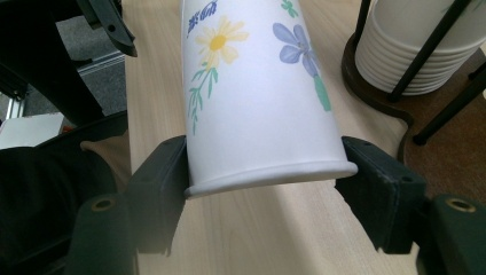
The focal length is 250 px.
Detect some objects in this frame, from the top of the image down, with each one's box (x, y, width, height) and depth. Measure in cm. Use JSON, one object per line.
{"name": "stacked white paper cup", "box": [355, 0, 131, 95], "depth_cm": 15.9}
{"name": "brown wooden cup holder", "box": [342, 36, 144, 168], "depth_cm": 16.5}

